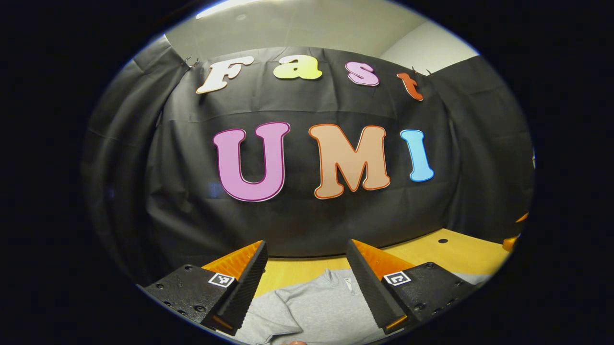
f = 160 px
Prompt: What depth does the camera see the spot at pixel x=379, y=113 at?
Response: Somewhere near 622 mm.

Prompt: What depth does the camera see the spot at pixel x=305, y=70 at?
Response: Somewhere near 607 mm.

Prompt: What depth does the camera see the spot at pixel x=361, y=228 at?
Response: Somewhere near 585 mm.

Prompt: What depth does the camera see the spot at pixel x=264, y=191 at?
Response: Somewhere near 550 mm.

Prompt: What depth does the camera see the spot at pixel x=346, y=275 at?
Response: Somewhere near 407 mm.

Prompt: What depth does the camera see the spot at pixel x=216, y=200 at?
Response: Somewhere near 534 mm.

